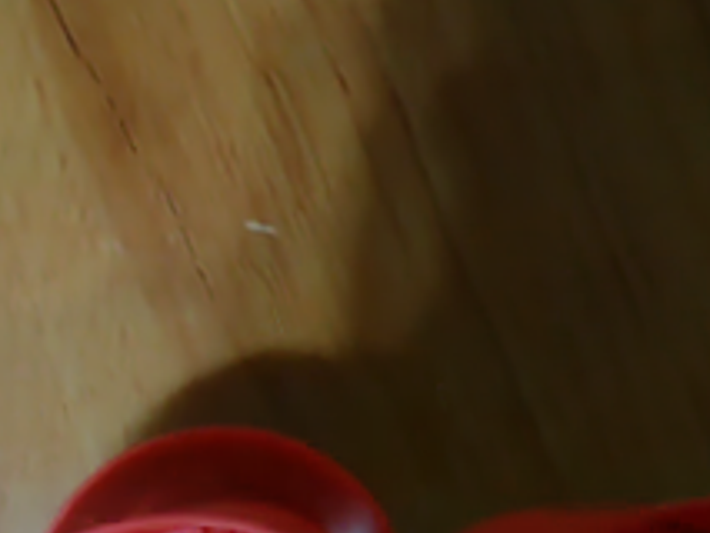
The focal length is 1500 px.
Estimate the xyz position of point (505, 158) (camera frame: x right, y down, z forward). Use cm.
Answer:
(3.9, -2.8, 40.8)

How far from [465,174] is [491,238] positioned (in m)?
0.02

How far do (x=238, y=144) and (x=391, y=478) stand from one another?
0.318 ft

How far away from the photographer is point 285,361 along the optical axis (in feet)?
1.30

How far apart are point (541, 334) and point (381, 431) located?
0.05 metres

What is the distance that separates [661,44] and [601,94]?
0.068ft

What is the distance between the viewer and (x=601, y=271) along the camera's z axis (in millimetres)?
407

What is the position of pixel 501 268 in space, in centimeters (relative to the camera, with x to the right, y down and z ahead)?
(3.8, 0.1, 40.4)

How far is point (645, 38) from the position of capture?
0.42 meters

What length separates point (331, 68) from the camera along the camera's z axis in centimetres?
40.7

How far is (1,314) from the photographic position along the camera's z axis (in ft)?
1.28

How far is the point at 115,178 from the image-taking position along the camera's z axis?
1.303 feet

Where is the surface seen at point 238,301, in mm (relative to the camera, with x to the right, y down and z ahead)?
(-31, 9, 396)

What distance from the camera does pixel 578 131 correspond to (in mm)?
411

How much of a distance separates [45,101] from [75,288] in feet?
0.17

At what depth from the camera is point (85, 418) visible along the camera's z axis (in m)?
0.39

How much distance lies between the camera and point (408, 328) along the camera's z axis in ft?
1.31
